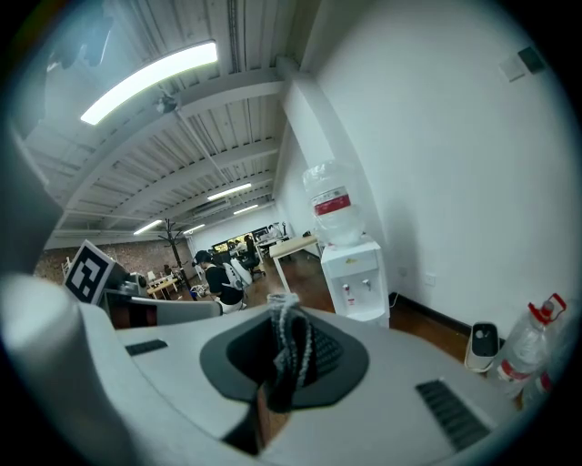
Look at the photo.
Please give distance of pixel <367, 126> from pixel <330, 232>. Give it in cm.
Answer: 89.7
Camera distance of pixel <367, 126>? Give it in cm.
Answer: 80.7
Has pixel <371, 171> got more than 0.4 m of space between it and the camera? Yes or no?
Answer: yes
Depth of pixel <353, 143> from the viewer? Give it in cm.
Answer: 102.6
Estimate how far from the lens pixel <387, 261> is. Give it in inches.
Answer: 44.6
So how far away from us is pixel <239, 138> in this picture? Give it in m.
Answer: 2.257
